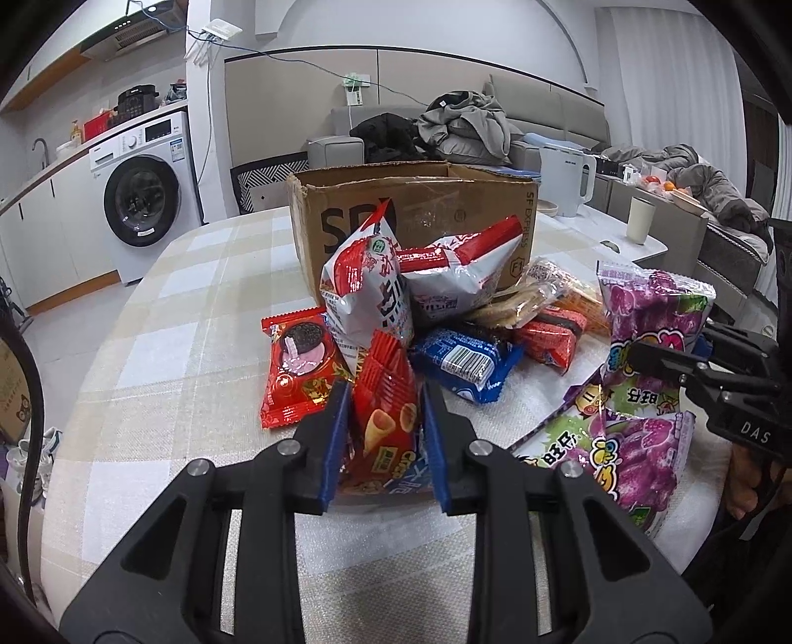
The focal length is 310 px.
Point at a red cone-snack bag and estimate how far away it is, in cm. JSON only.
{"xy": [386, 392], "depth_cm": 10.7}
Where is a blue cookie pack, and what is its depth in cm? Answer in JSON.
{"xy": [471, 363], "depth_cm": 17.1}
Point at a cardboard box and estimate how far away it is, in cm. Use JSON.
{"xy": [438, 197], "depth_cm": 20.7}
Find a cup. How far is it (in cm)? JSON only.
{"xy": [639, 229], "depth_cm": 67.0}
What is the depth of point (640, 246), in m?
0.673
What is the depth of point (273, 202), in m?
1.932
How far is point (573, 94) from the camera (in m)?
2.166
